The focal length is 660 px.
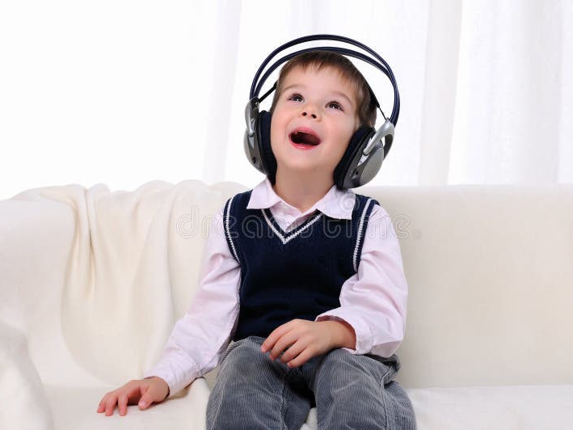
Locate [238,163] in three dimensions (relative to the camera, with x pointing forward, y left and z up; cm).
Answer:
(230, 17, 18)

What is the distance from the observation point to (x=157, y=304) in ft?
4.57

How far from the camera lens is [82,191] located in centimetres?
158

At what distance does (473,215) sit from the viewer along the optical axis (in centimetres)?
147

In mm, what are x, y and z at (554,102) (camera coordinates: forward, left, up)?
(2152, -877, 369)

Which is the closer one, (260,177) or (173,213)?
(173,213)

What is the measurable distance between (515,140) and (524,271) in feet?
2.85

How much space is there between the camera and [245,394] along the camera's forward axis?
3.32ft

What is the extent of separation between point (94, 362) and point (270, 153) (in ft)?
1.84

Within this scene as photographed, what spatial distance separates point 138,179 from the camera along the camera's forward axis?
231 cm

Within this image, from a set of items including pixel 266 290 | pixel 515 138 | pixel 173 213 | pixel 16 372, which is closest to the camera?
pixel 16 372

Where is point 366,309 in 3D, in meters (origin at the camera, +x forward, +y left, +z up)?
(1.19, -0.14, -0.17)

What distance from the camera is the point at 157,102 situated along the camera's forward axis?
2.28 meters

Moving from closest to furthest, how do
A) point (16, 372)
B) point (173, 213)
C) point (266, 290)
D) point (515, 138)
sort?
1. point (16, 372)
2. point (266, 290)
3. point (173, 213)
4. point (515, 138)

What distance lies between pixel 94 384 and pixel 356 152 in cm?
69

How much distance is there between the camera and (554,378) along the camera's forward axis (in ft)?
4.55

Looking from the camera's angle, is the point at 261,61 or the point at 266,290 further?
the point at 261,61

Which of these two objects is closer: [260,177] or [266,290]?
[266,290]

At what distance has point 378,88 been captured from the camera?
7.14ft

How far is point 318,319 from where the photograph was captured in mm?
1162

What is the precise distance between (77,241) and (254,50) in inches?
41.0

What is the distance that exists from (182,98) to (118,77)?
23 cm

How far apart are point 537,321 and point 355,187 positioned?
1.69 feet
